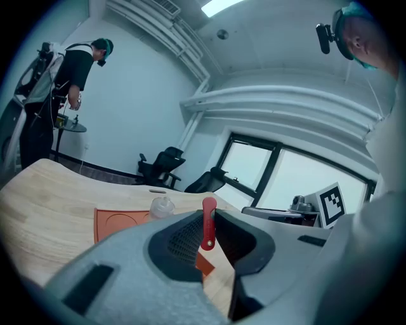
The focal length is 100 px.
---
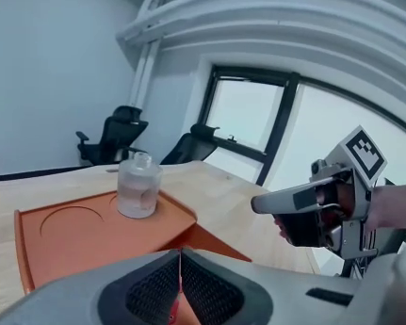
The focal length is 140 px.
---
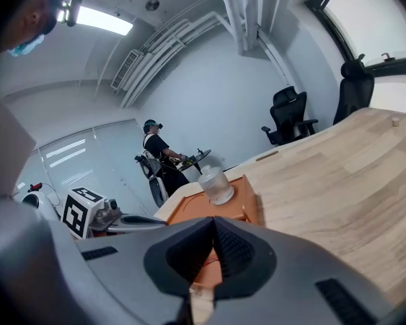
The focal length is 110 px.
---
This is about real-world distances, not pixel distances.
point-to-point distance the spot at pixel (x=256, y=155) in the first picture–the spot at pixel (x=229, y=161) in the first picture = 50 cm
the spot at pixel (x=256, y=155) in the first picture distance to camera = 151 cm
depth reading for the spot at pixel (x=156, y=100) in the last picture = 232 cm
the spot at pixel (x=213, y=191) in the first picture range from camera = 123 cm
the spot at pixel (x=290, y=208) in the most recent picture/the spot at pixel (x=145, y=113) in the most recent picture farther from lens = The spot at pixel (x=145, y=113) in the most recent picture
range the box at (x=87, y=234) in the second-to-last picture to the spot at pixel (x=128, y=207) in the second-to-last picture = 7 cm
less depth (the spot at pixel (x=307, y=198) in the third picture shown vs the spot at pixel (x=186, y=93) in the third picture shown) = The spot at pixel (x=307, y=198) in the third picture shown
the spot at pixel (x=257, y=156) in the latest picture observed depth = 54 cm
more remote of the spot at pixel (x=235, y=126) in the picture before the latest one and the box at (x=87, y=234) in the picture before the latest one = The spot at pixel (x=235, y=126) in the picture before the latest one
